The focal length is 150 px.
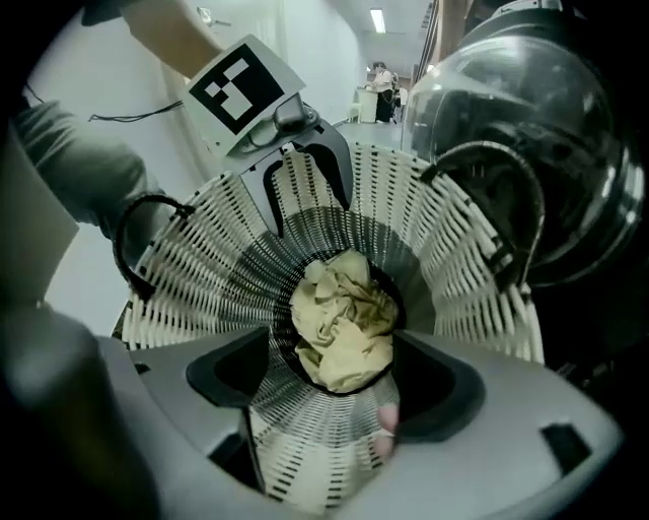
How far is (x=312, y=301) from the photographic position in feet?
1.252

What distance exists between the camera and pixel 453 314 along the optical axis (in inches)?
4.83

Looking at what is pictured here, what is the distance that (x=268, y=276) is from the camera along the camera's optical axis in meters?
0.346

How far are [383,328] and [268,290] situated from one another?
28.8cm

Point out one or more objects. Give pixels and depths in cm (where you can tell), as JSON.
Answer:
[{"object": "round white woven laundry basket", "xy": [202, 273], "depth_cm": 19.3}, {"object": "person", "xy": [382, 86]}, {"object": "crumpled pale yellow cloth", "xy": [346, 319], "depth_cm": 31.8}]

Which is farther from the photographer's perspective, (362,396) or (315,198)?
(315,198)

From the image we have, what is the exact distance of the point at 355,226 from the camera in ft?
1.127

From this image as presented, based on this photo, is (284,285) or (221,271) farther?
(284,285)

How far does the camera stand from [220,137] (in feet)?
0.312

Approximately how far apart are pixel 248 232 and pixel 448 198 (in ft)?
1.017

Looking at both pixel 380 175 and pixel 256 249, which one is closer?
pixel 380 175

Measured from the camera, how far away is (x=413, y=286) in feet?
0.811

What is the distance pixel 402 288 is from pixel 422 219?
0.625 feet

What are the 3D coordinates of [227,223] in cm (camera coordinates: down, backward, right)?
(-5.4, -22.6, -17.5)

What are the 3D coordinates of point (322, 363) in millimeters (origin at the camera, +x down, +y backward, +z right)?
(194, -243, -16)

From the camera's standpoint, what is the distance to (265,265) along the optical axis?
331 millimetres

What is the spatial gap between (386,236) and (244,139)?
10.32 inches

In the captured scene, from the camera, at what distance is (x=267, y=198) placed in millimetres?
138
